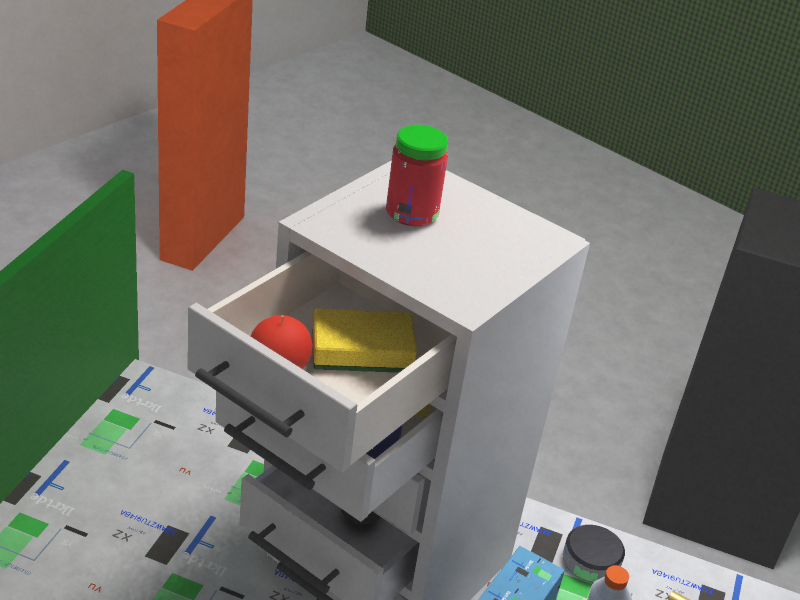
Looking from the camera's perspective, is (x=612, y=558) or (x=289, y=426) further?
(x=612, y=558)

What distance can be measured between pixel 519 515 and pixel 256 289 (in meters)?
0.564

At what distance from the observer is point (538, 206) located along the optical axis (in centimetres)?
423.3

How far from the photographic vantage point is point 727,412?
277.2 cm

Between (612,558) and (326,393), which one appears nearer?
(326,393)

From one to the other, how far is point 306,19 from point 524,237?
3729mm

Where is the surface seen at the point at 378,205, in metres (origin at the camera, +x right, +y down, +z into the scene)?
(-0.025, -0.111, 1.398)

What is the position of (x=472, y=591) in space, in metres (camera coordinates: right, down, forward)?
(0.099, 0.400, 1.636)

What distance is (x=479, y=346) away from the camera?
4.129ft

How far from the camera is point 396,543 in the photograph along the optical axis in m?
1.546

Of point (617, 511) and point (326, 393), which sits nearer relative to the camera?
point (326, 393)

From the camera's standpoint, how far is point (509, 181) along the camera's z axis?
4.349 metres

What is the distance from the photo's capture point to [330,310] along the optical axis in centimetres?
134.7

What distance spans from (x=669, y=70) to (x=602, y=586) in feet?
10.143

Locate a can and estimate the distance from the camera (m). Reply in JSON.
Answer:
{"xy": [592, 551], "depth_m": 1.696}

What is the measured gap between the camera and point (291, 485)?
62.51 inches

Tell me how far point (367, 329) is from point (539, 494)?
187.6cm

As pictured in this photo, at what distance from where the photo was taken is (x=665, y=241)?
4.142 meters
